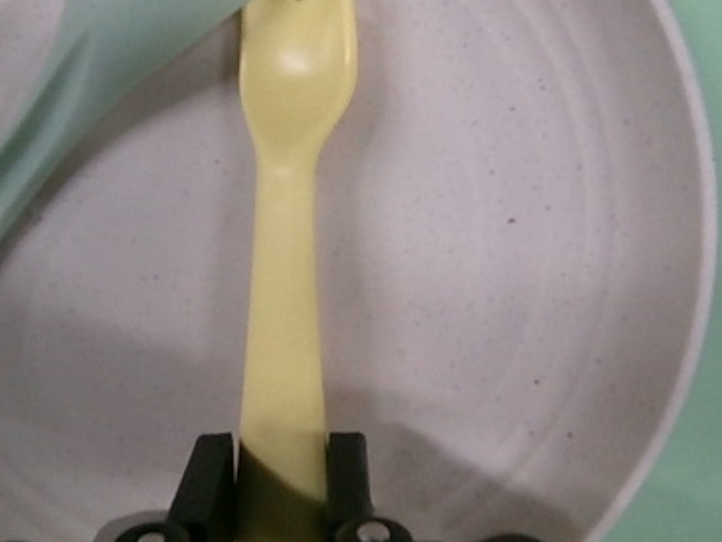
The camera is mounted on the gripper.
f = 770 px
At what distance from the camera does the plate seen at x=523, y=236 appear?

Somewhere near 17.4 centimetres.

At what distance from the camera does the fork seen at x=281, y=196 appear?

Somewhere near 16.2 centimetres.

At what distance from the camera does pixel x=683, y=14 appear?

Somewhere near 16.8 centimetres.

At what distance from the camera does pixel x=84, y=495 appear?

Somewhere near 18.9 centimetres.

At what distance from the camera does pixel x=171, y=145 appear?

Somewhere near 17.5 centimetres.

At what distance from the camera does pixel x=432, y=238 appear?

Somewhere near 17.5 centimetres.

